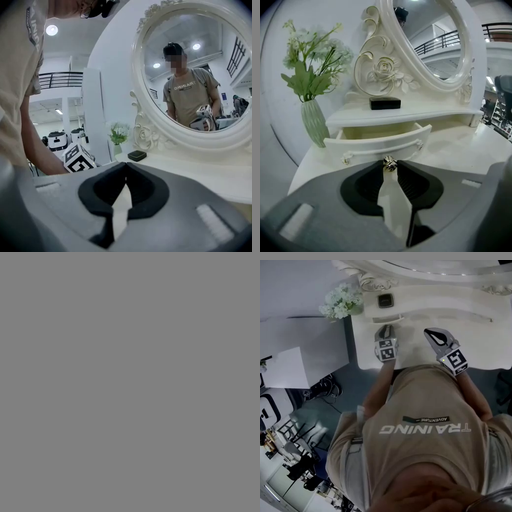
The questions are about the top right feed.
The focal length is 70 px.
<question>Which of these is closer to the viewer: the point at (412, 82) or the point at (407, 105)? Reply in plain English.</question>
<answer>In this photo, of the point at (412, 82) and the point at (407, 105), the one closer to the camera is the point at (407, 105).</answer>
<question>Estimate the distance between the camera and the point at (454, 97). Reply in plain English.</question>
<answer>The depth of the point at (454, 97) is 11.4 in.</answer>
<question>Estimate how far from the lens the point at (346, 125) is. Reply in plain English.</question>
<answer>As far as I can tell, the point at (346, 125) is 4.5 in from the camera.</answer>
<question>Work out how far the point at (347, 68) is from the camera's viewpoint. Reply in plain English.</question>
<answer>The point at (347, 68) sits 6.2 in from the camera.</answer>
<question>By how much does the camera's distance to the point at (335, 86) exceed its distance to the point at (375, 125)? Reply in plain English.</question>
<answer>The distance from the camera to the point at (335, 86) exceeds that to the point at (375, 125) by 2.2 in.</answer>
<question>how far apart the point at (375, 125) and the point at (407, 105)
Reply in plain English.</question>
<answer>Between the point at (375, 125) and the point at (407, 105), the distance is 4.5 in.</answer>
<question>How far is the point at (335, 86) located from the point at (347, 68)? Reply in plain English.</question>
<answer>The distance separating the point at (335, 86) and the point at (347, 68) is roughly 2.4 in.</answer>
